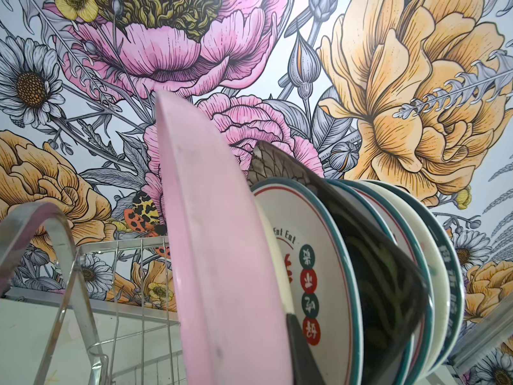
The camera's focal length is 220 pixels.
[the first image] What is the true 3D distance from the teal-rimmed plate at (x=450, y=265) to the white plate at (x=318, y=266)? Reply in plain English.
The Euclidean distance from the teal-rimmed plate at (x=450, y=265) to the white plate at (x=318, y=266) measures 0.111 m.
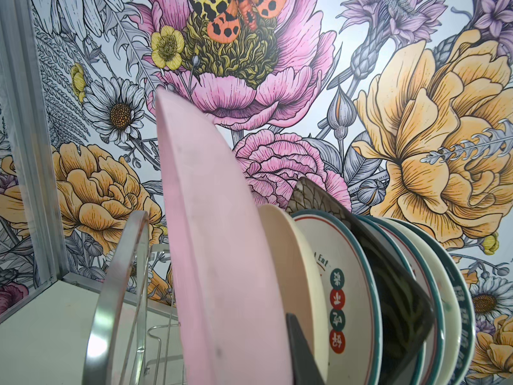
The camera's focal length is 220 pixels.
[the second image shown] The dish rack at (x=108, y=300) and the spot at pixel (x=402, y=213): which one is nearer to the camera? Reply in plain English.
The nearer to the camera, of the dish rack at (x=108, y=300) and the spot at pixel (x=402, y=213), is the dish rack at (x=108, y=300).
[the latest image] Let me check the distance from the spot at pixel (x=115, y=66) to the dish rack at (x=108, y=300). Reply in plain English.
The estimated distance from the dish rack at (x=108, y=300) to the spot at pixel (x=115, y=66) is 0.414 m.
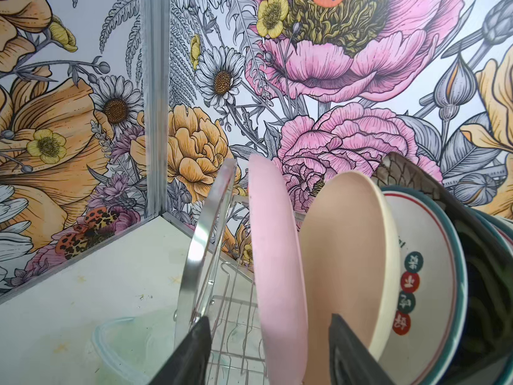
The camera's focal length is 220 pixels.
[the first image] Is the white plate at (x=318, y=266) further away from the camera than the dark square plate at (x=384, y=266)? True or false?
true
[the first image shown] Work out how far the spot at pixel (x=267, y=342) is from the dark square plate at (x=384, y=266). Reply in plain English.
The distance from the spot at pixel (x=267, y=342) to the dark square plate at (x=384, y=266) is 0.077 m.
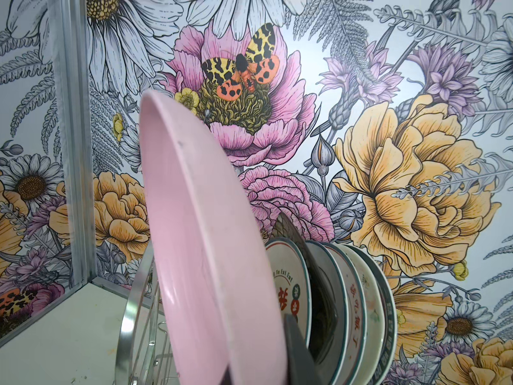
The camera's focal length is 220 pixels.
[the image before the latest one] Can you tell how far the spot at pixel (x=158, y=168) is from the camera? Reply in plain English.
The spot at pixel (x=158, y=168) lies at roughly 0.675 m from the camera.
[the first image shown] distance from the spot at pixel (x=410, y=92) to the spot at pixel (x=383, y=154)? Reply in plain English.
As the crow flies, the spot at pixel (x=410, y=92) to the spot at pixel (x=383, y=154) is 0.093 m.
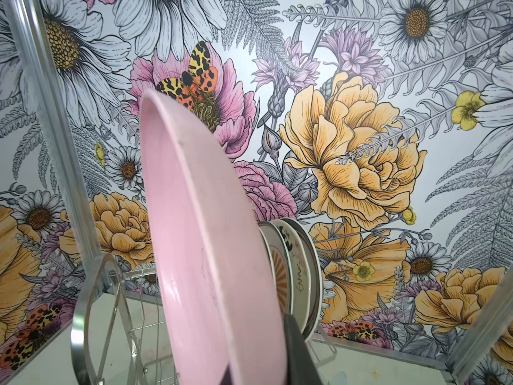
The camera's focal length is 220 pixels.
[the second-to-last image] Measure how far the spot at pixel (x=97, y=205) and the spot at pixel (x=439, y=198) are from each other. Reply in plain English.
The spot at pixel (x=439, y=198) lies at a distance from the spot at pixel (x=97, y=205) of about 0.843 m.
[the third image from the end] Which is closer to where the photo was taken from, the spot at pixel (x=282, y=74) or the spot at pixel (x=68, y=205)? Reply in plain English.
Between the spot at pixel (x=282, y=74) and the spot at pixel (x=68, y=205), the one closer to the camera is the spot at pixel (x=282, y=74).
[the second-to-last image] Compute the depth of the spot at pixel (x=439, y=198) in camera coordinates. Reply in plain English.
The distance between the lens and the spot at pixel (x=439, y=198) is 0.407 m.
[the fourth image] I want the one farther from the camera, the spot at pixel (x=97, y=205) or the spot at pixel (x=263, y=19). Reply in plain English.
In terms of distance to the camera, between the spot at pixel (x=97, y=205) and the spot at pixel (x=263, y=19) the larger belongs to the spot at pixel (x=97, y=205).
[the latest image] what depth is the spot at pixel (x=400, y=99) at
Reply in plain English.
Looking through the camera, the spot at pixel (x=400, y=99) is about 0.439 m away.
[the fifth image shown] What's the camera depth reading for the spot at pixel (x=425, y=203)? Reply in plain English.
The depth at the spot at pixel (x=425, y=203) is 0.488 m.
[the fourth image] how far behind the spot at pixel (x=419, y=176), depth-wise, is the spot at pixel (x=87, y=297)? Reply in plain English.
The depth of the spot at pixel (x=87, y=297) minus the depth of the spot at pixel (x=419, y=176) comes out to 0.224 m.
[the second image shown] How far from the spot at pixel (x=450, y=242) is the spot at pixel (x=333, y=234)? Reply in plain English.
From the spot at pixel (x=333, y=234) to the spot at pixel (x=450, y=242) it is 0.371 m.
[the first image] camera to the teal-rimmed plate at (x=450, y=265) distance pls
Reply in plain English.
The image puts the teal-rimmed plate at (x=450, y=265) at a depth of 0.161 m.
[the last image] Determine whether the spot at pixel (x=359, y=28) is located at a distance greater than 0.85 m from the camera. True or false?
false
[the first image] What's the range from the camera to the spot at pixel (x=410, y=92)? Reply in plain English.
In camera coordinates, the spot at pixel (x=410, y=92) has a depth of 0.326 m.
